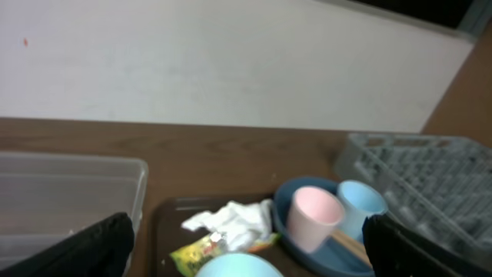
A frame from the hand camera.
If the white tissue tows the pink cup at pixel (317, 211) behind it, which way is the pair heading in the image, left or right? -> left
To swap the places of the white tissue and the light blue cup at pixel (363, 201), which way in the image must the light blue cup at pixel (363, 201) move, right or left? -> left
